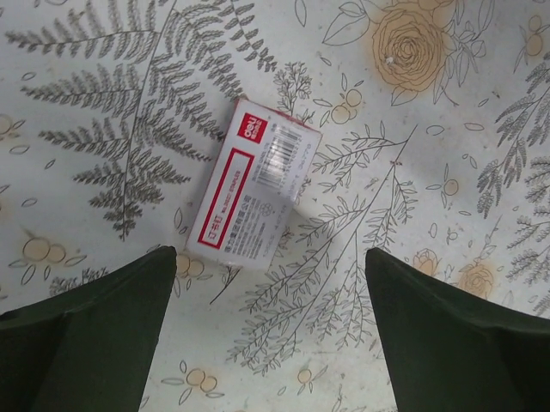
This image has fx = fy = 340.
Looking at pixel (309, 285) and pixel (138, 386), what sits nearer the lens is pixel (138, 386).
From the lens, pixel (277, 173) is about 143 mm away.
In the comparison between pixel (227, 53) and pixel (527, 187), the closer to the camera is pixel (227, 53).
